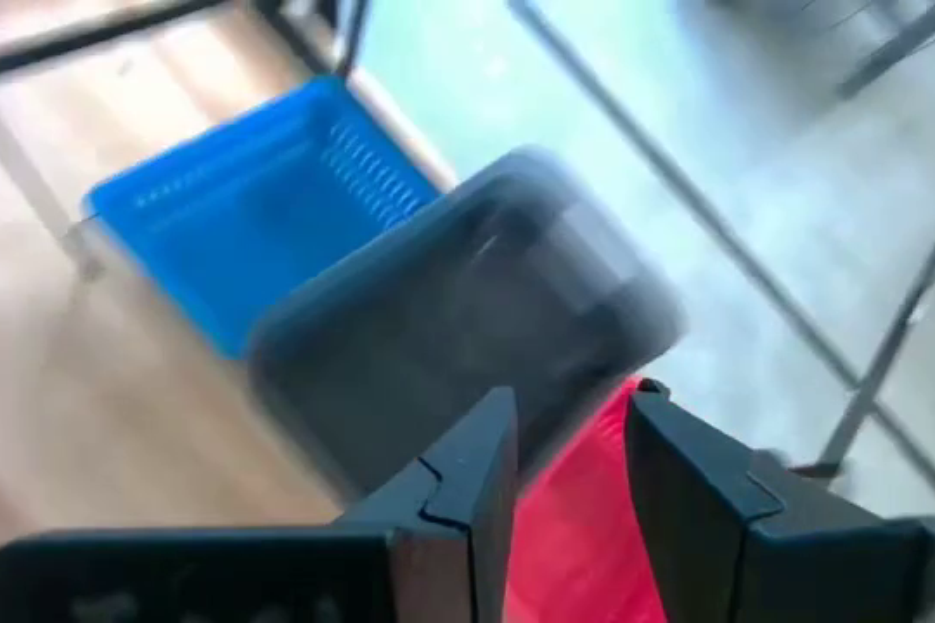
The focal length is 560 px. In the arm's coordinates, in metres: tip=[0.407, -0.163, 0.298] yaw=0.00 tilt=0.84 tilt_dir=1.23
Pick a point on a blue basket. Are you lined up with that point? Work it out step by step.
Blue basket: at (262, 199)
Where the gripper would land, going straight down: (377, 515)
Gap right in the image ≈ -0.104 m
Gap up in the image ≈ 0.203 m
Image right, in the arm's axes = (cos(yaw), sin(yaw)) = (cos(0.00), sin(0.00)) = (1.000, 0.000)
Image up, in the arm's axes = (-sin(yaw), cos(yaw)) = (0.000, 1.000)
Move = gap right × image right + gap up × image up = -0.104 × (1.000, 0.000) + 0.203 × (0.000, 1.000) = (-0.104, 0.203) m
Target = tip + move = (0.407, -0.163) + (-0.104, 0.203) = (0.303, 0.040) m
Length of the move = √((-0.104)² + 0.203²) = 0.228 m
Lined up (within 0.02 m)? 0.228 ≥ 0.02, so no
